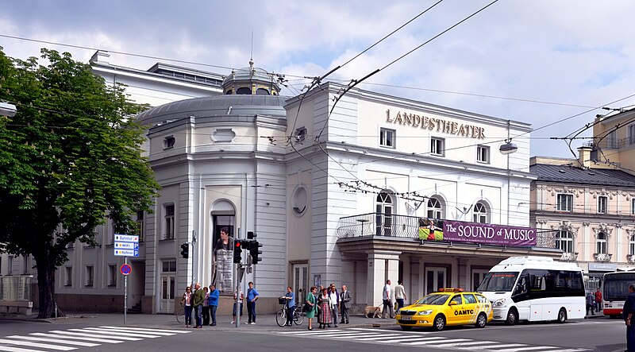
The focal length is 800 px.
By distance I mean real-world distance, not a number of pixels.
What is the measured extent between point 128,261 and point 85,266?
6623 millimetres

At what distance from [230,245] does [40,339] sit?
18.2m

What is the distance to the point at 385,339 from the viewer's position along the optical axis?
2400 cm

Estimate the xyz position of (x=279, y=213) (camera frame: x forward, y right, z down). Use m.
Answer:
(41.34, -1.99, 1.93)

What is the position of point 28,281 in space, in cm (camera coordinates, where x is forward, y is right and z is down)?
(4231, -1530, 558)

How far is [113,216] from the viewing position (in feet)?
120

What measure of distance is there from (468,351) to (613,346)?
4767 mm

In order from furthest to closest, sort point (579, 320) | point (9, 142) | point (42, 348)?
1. point (579, 320)
2. point (9, 142)
3. point (42, 348)

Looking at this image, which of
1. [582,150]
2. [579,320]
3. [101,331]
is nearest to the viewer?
[101,331]

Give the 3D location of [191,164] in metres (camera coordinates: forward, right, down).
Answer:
(41.44, -6.52, -0.58)

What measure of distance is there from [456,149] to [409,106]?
394 centimetres

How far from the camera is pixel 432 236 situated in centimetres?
3797

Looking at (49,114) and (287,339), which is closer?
(287,339)

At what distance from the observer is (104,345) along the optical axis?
2094 centimetres

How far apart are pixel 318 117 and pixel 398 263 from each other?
808cm

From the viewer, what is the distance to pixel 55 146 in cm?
3350

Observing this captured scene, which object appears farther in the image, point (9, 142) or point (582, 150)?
point (582, 150)

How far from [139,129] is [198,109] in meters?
8.64

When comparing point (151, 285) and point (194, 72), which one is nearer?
point (151, 285)

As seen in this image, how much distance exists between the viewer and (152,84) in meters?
64.2

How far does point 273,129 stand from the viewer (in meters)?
41.6

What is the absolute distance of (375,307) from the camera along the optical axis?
117 ft

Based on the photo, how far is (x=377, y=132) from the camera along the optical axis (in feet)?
130
